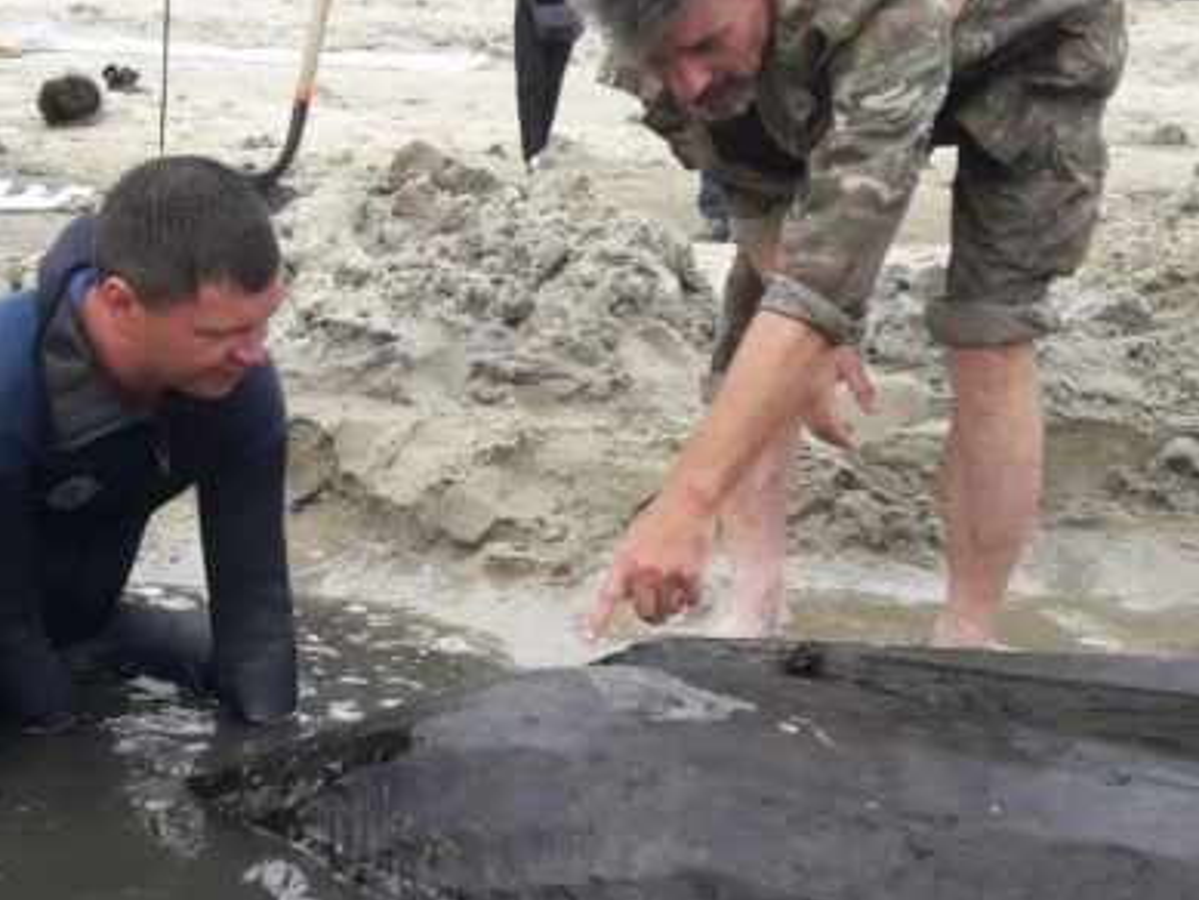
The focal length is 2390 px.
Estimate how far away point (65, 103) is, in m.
10.555
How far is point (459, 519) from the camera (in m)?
5.023
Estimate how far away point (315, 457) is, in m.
5.293
